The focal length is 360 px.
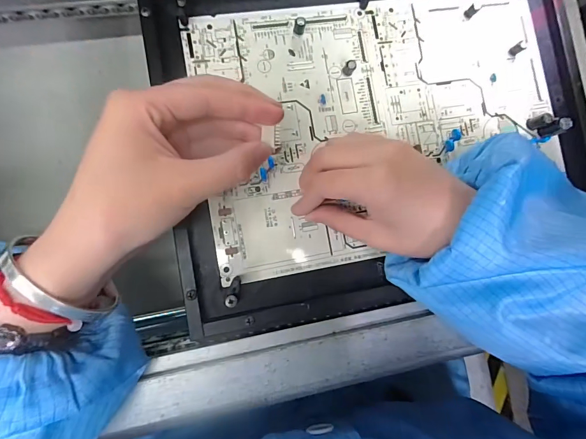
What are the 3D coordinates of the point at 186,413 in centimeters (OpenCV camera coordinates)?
(-6.9, 12.5, 24.0)

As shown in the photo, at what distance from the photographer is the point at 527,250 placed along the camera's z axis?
0.189 meters

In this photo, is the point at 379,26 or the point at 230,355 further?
the point at 379,26

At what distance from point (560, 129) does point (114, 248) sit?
0.318m

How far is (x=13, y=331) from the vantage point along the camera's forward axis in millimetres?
162

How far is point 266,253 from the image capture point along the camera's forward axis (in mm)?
260

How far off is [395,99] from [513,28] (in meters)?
0.125

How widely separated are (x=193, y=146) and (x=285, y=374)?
0.527 ft

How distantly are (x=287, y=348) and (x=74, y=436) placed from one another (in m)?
0.125

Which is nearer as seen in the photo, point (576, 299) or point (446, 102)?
point (576, 299)

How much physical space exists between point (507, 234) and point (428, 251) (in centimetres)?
4.1

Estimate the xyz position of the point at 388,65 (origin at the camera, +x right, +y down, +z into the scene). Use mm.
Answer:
(75, -121, 277)

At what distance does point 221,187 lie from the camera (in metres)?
0.177

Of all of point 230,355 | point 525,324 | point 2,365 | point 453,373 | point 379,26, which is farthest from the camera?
point 453,373

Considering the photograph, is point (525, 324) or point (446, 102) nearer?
point (525, 324)

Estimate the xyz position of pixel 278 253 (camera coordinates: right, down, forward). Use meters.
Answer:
(-0.010, 0.024, 0.261)

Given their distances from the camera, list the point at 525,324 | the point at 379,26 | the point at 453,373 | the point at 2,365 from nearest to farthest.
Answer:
the point at 2,365 → the point at 525,324 → the point at 379,26 → the point at 453,373

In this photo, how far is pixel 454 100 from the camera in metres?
0.282

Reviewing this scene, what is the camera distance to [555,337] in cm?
21.1

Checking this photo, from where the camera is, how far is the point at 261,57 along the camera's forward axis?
26.4 cm

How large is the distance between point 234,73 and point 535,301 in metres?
0.247

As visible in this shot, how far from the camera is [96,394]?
0.183 metres

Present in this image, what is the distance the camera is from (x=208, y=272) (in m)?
0.255
